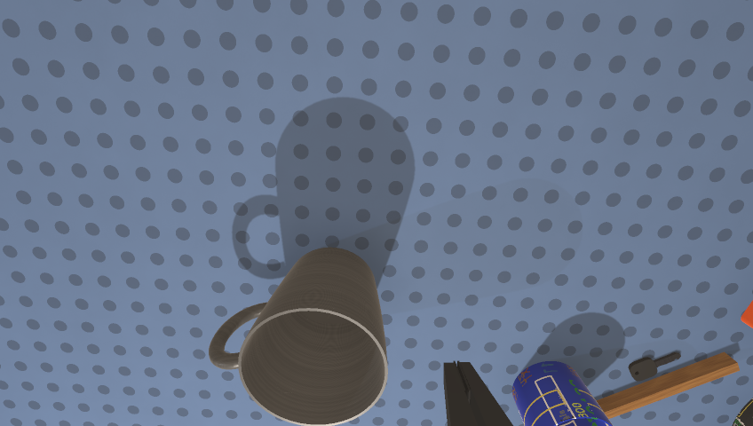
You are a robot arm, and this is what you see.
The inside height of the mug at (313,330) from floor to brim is 3.6 inches.
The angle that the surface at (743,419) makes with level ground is 80 degrees.
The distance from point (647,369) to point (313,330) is 11.9 inches.
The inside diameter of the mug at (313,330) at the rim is 3.4 inches.
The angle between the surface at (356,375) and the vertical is 4 degrees.
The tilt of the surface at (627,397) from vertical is 0 degrees.
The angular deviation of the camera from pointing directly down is 20 degrees.
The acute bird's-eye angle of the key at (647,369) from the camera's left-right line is 30 degrees.
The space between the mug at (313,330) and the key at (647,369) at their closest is 9.4 inches.
